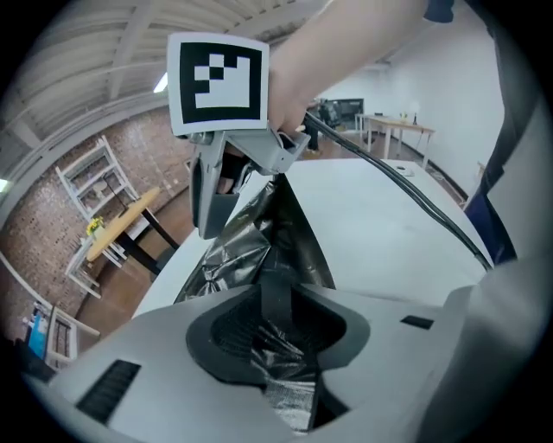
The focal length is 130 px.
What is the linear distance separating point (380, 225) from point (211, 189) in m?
0.242

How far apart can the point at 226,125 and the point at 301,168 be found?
1.124 ft

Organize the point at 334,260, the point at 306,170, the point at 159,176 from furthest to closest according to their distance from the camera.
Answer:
1. the point at 159,176
2. the point at 306,170
3. the point at 334,260

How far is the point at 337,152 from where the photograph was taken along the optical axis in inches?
104.29

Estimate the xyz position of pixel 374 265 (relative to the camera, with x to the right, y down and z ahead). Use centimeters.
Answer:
(12.7, 5.9, 13.6)

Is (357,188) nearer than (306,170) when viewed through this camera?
Yes

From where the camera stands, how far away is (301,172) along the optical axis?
370 millimetres

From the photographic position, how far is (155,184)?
95.80 inches

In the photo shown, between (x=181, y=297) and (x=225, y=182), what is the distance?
0.191m

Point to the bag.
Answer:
[260, 234]

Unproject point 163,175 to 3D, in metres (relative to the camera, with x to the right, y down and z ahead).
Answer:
(-2.749, -1.082, 2.598)

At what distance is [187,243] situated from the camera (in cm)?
25.2

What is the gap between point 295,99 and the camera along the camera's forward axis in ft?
0.333

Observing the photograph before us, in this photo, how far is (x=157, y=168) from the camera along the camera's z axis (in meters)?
2.423

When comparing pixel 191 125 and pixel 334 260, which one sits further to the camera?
pixel 334 260

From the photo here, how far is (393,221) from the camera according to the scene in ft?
0.567

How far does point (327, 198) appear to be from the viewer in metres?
0.260
